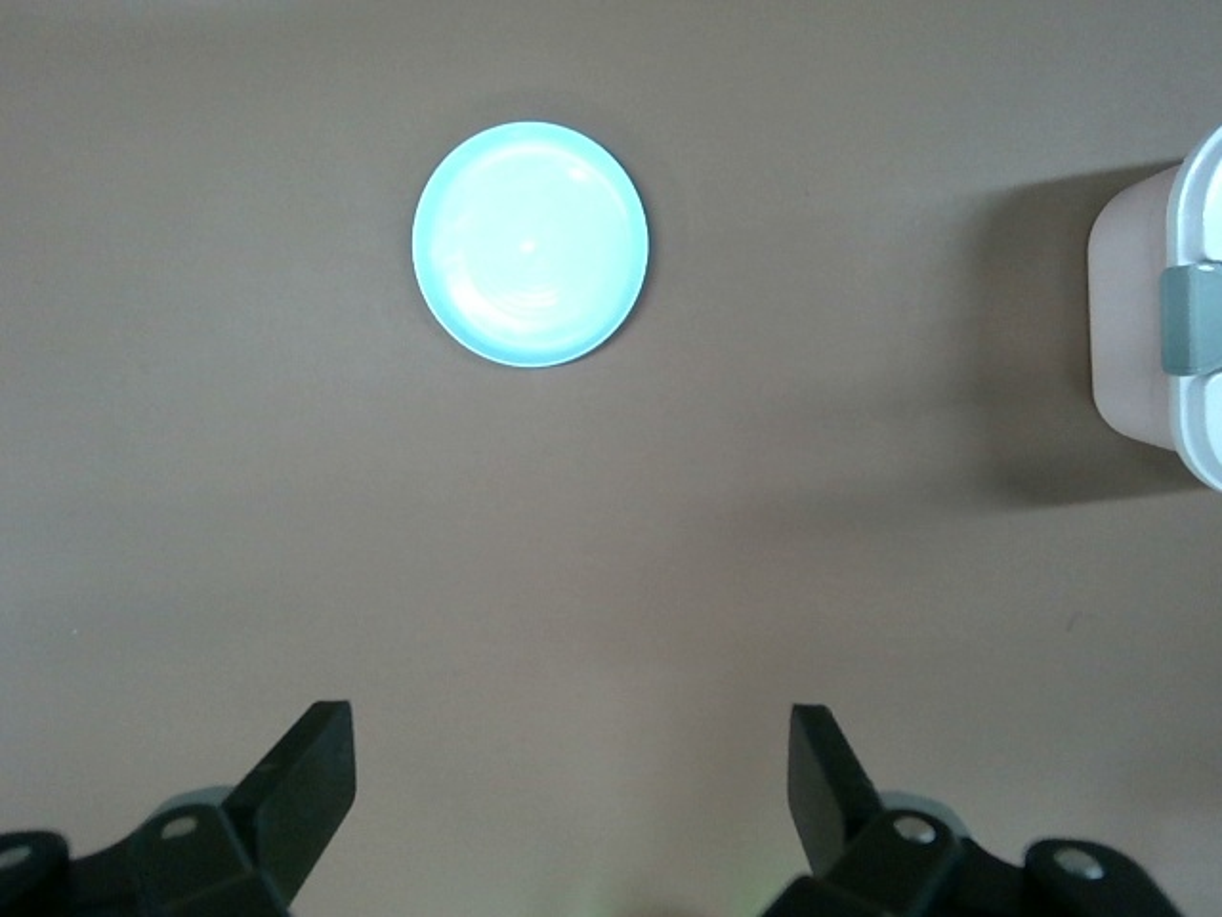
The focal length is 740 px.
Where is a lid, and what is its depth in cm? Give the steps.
Location: (1194, 209)
Opposite edges: (1191, 155), (1191, 469)
Size in the image = 469 − 155 = 314 px
Actual size ≈ 18.5 cm
Distance from the camera = focal length × actual size / size in the image = 740 × 18.5 / 314 = 43.6 cm
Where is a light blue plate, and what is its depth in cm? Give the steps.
Location: (527, 234)
Opposite edges: (530, 123), (530, 365)
Size in the image = 365 − 123 = 242 px
Actual size ≈ 18.5 cm
Distance from the camera = focal length × actual size / size in the image = 740 × 18.5 / 242 = 56.6 cm
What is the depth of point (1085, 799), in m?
0.650
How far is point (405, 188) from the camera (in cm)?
58.9
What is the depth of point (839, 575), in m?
0.626
